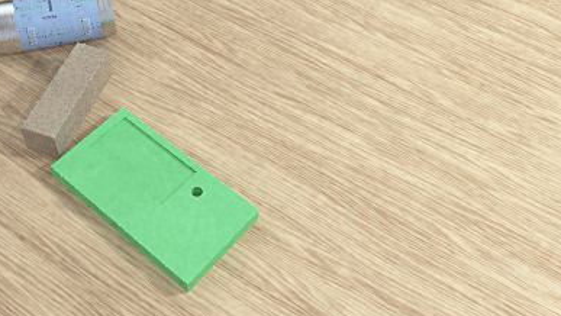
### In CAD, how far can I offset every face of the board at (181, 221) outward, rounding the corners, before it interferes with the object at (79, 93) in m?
about 0.01m

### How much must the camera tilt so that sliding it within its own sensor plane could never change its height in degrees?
about 34 deg

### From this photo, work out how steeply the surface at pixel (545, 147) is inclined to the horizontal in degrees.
about 0 deg

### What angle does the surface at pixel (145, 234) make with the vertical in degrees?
about 89 deg

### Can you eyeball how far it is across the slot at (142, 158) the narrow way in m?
about 0.05m

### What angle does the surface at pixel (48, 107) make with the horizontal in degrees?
about 0 deg

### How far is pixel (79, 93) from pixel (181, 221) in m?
about 0.16m

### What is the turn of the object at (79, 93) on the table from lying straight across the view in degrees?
about 73 deg

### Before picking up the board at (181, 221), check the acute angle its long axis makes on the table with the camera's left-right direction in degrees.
about 39 deg

